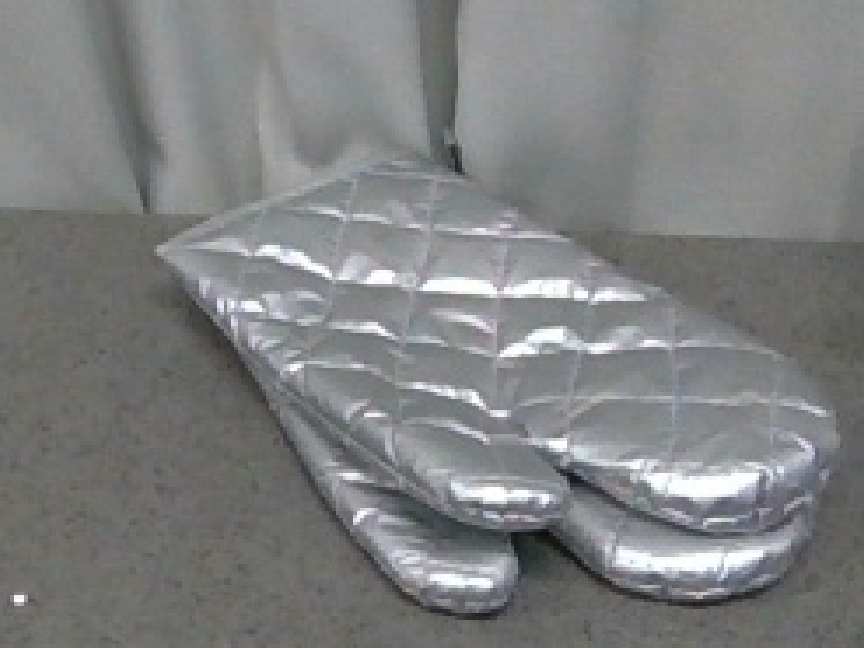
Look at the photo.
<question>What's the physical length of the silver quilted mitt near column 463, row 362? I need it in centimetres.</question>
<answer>27.5 centimetres</answer>
